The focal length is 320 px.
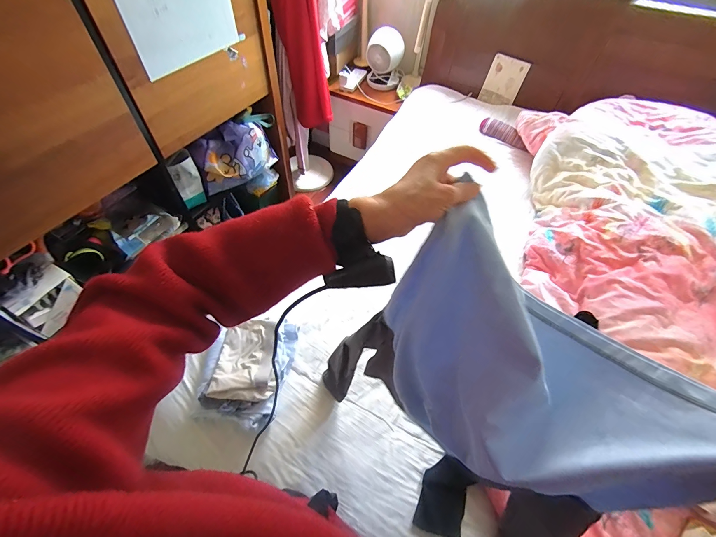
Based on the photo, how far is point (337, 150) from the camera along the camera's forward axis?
7.754 feet

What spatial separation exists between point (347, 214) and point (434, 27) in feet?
6.683

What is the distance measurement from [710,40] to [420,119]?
4.059 feet

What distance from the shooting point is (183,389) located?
2.796ft

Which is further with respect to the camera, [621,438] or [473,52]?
[473,52]

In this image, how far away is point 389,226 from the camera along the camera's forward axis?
29.8 centimetres

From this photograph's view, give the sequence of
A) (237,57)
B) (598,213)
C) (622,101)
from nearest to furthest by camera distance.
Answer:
(598,213) < (237,57) < (622,101)

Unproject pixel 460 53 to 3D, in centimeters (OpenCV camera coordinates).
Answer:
(57.5, -120.3, 176.5)

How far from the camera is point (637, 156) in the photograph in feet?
3.760

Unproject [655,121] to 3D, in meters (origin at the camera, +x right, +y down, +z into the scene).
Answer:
(1.202, -0.593, 1.273)

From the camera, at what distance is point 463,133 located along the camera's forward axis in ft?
5.262

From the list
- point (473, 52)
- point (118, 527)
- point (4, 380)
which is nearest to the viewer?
point (118, 527)

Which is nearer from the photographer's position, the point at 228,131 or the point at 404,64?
the point at 228,131

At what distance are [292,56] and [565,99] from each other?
4.643 ft

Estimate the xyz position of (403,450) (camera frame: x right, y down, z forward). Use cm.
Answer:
(11.3, 44.6, 77.4)

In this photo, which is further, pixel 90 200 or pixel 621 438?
pixel 90 200

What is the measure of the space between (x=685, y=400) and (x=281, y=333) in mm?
791

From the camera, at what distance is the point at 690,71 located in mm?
1415

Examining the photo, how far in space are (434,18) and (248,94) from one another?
1.194 metres

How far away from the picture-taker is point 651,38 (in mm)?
1410

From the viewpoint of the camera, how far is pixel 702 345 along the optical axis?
0.770m

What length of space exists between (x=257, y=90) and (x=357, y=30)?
110.0cm

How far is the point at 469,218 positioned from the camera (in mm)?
328
